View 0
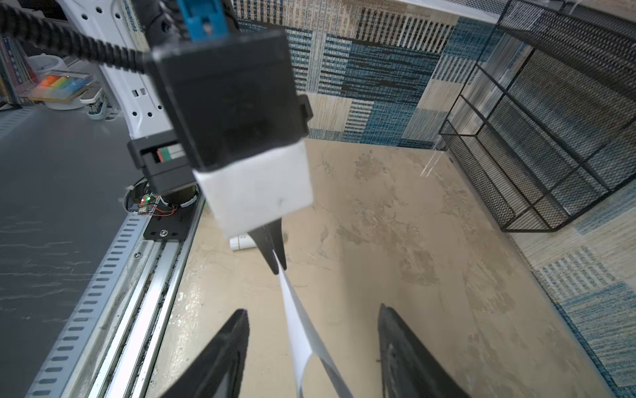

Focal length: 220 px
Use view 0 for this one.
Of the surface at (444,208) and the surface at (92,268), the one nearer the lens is the surface at (92,268).
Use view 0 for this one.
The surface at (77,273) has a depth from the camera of 36 cm.
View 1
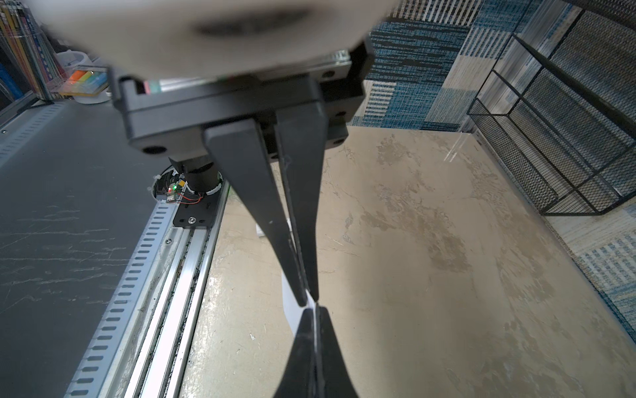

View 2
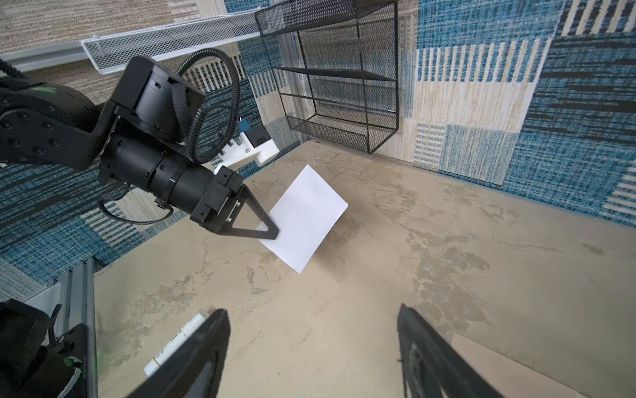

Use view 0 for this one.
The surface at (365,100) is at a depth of 68 cm.
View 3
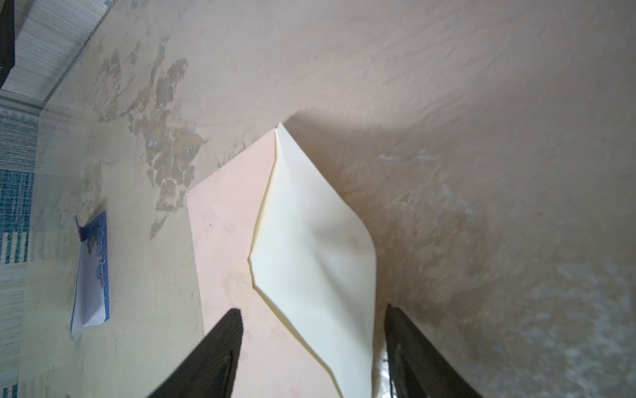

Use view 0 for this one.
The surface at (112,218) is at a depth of 42 cm.
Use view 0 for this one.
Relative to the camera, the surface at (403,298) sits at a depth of 41 cm.
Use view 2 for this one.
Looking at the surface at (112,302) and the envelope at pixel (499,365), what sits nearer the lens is the envelope at pixel (499,365).
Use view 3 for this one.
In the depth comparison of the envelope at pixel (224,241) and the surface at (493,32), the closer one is the surface at (493,32).
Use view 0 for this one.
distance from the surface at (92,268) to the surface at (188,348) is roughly 21 cm
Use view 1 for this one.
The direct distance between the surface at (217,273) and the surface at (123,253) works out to 16 cm.
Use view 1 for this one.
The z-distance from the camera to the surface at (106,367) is 29 cm.
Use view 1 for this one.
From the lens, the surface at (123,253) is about 38 cm away.
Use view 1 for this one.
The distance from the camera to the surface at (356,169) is 56 cm.
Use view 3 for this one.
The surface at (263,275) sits 15 cm from the camera.
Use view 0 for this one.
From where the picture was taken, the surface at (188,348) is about 32 cm away.
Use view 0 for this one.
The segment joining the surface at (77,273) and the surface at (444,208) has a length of 76 cm.
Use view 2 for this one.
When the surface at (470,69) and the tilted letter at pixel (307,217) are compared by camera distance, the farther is the surface at (470,69).
